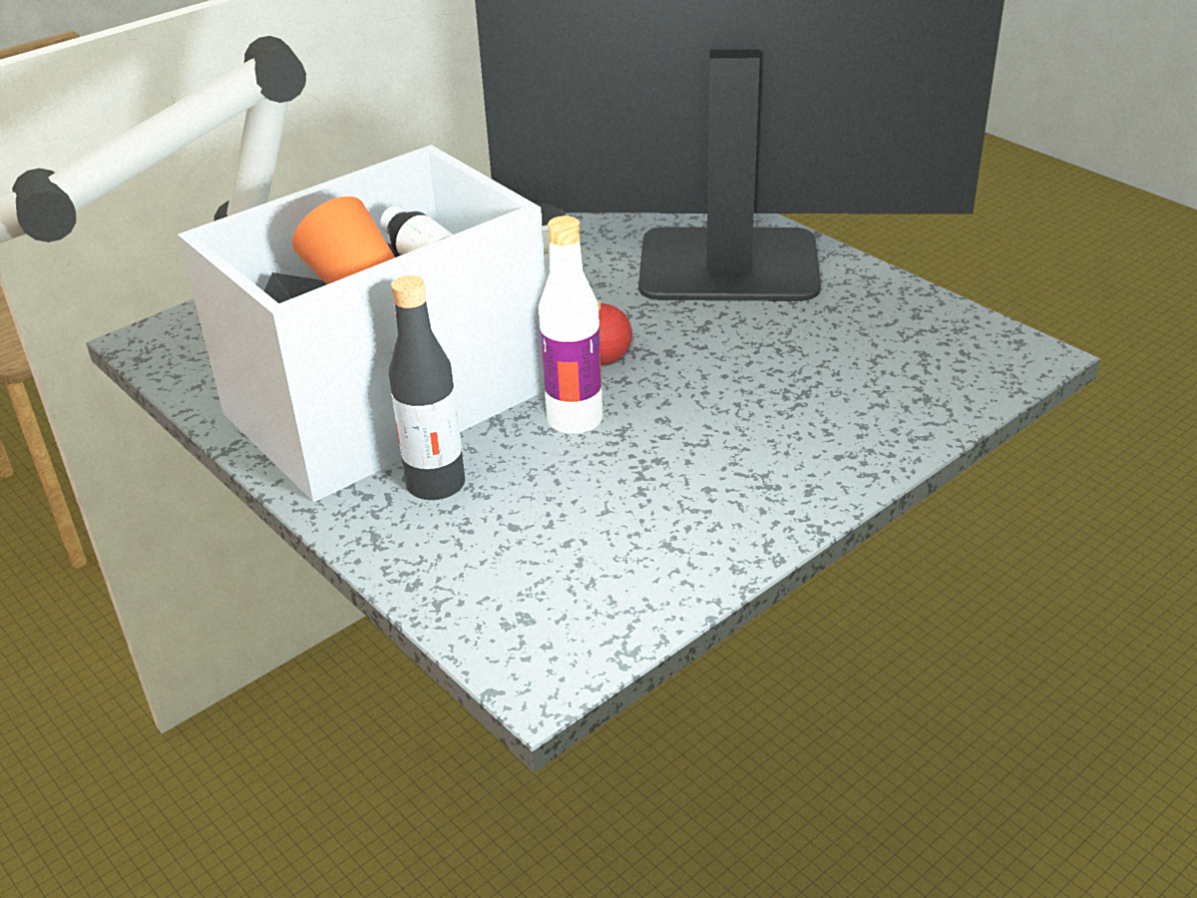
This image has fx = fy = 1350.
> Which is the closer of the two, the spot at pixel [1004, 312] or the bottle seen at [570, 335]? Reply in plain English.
Of the spot at pixel [1004, 312] and the bottle seen at [570, 335], the one in front from the camera's view is the bottle seen at [570, 335].
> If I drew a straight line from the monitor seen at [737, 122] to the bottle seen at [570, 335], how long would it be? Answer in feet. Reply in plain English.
The distance of the monitor seen at [737, 122] from the bottle seen at [570, 335] is about 1.2 feet.
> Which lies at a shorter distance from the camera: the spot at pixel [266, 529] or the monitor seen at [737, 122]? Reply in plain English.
Depth-wise, of the spot at pixel [266, 529] and the monitor seen at [737, 122], the nearer is the monitor seen at [737, 122].
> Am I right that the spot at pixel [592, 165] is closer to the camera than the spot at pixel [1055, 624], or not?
yes
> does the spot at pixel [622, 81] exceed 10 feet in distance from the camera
no
